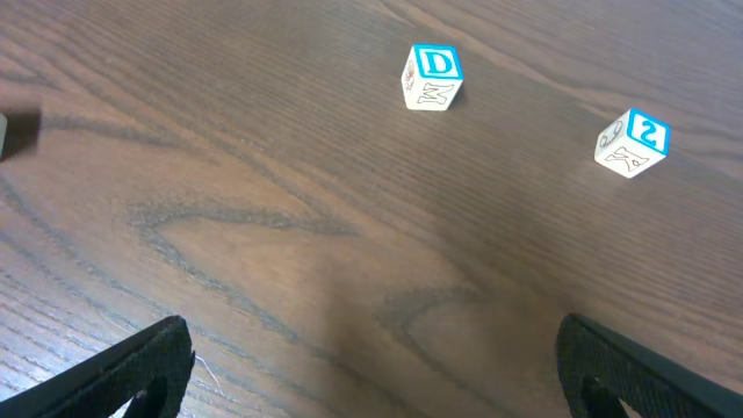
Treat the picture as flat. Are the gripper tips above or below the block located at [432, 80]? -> below
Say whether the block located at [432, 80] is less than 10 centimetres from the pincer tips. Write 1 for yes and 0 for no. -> 0
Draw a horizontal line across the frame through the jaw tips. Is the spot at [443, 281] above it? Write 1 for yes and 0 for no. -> 1
